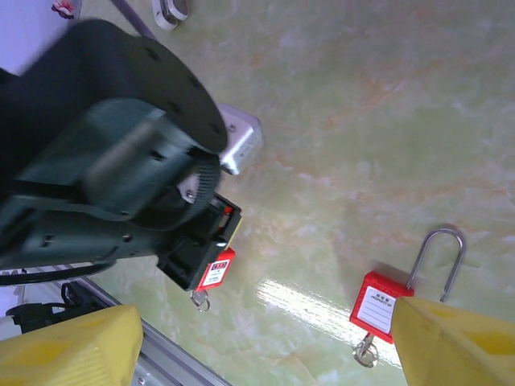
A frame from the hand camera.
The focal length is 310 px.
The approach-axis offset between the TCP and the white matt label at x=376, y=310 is 125 mm.
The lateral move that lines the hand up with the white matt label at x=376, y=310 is 95 mm right.
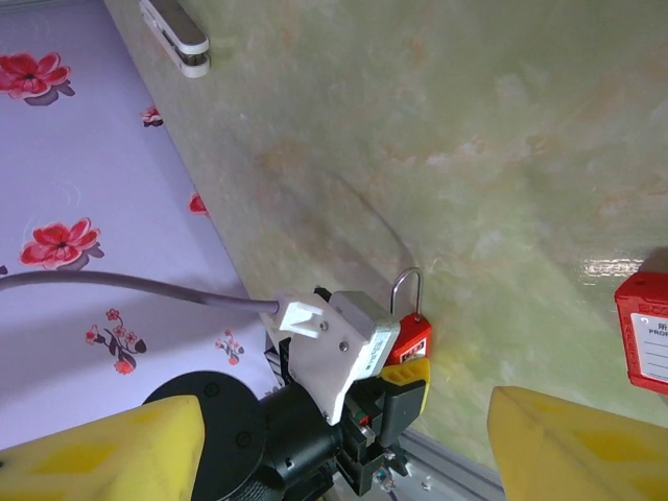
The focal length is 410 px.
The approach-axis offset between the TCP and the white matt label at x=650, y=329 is 58 mm.
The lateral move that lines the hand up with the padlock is 55 mm right.
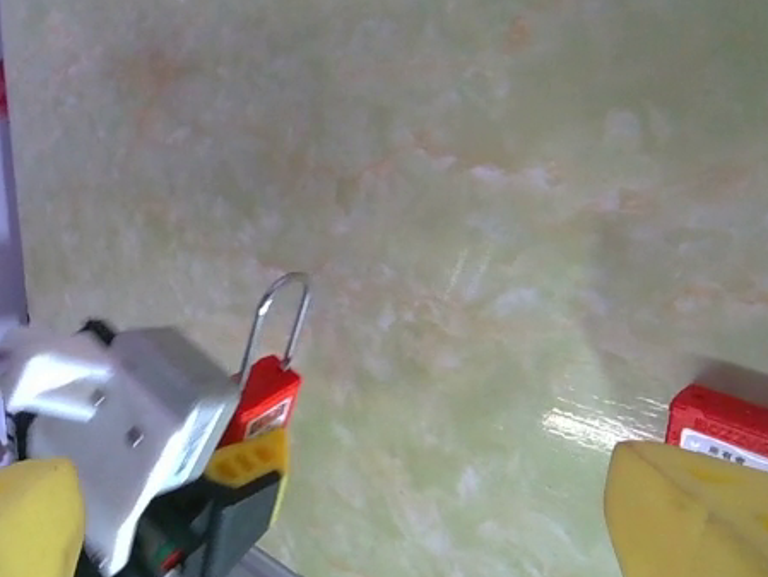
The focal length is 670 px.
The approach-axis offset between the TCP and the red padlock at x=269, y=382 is 165 mm.
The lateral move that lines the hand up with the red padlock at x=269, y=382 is 28 mm left.
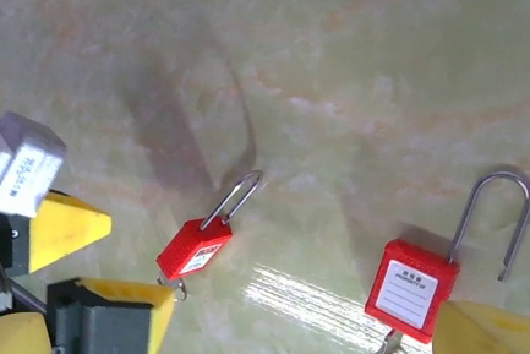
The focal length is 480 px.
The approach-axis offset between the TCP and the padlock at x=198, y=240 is 208 mm.
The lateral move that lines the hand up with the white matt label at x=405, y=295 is 96 mm right.
